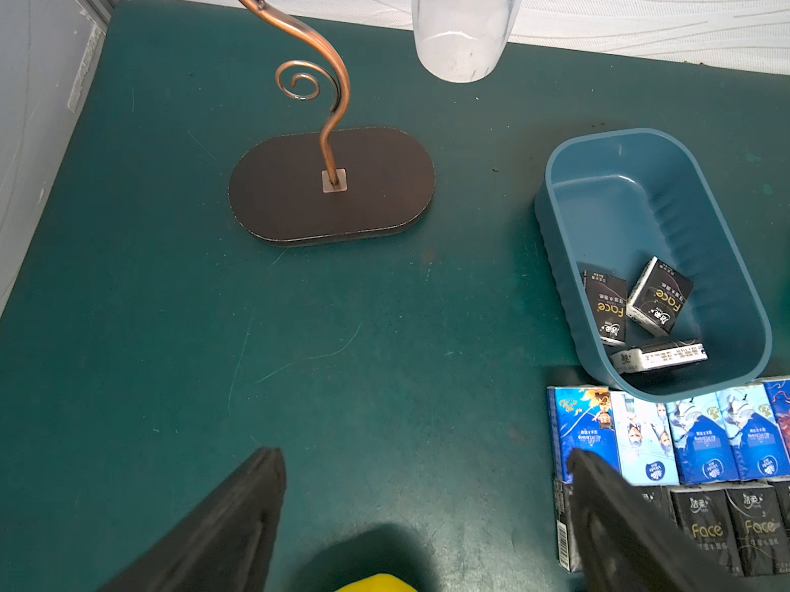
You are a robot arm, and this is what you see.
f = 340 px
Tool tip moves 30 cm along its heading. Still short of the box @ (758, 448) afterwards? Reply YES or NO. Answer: NO.
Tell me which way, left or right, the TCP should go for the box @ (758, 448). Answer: Right.
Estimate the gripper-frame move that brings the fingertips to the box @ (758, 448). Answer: 29.8 cm to the right, 17.8 cm down and 14.6 cm forward.
